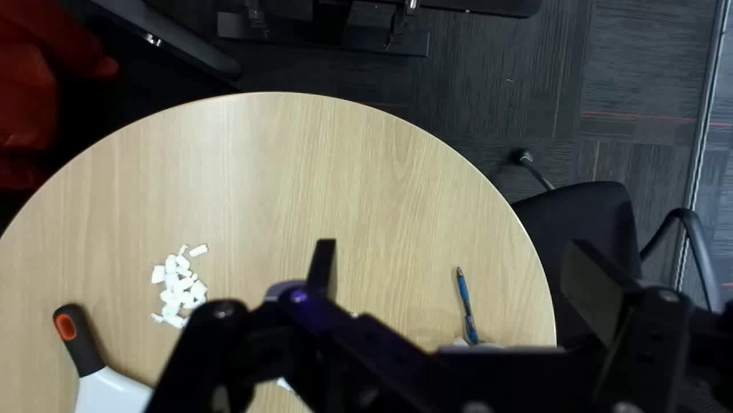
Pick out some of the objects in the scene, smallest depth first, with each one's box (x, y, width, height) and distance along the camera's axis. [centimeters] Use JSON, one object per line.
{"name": "white dustpan", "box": [53, 304, 99, 109], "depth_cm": 60.5}
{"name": "small white piece", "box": [151, 265, 14, 19], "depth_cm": 60.9}
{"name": "small white piece", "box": [164, 272, 15, 19], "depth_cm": 61.2}
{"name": "small white piece", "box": [174, 277, 21, 20], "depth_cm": 61.6}
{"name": "small white piece", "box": [161, 302, 20, 15], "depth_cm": 61.9}
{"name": "small white piece", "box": [190, 279, 18, 20], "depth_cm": 62.3}
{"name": "red jacket", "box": [0, 0, 119, 189], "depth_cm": 63.1}
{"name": "blue pen", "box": [456, 267, 22, 78], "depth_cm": 70.1}
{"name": "black chair", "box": [511, 149, 212, 196], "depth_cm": 107.7}

